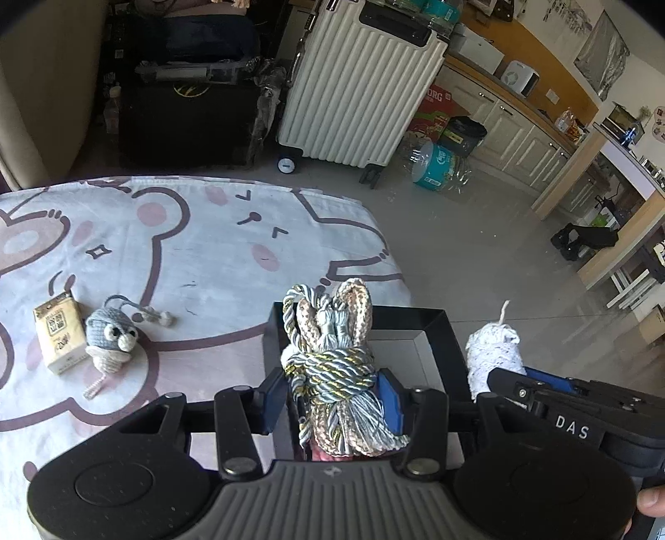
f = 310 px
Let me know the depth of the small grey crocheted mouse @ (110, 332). 0.216 m, roughly.
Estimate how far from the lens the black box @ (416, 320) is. The camera is 0.351 m from the black box @ (416, 320).
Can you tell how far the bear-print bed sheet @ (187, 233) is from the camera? The camera is 0.367 m from the bear-print bed sheet @ (187, 233).
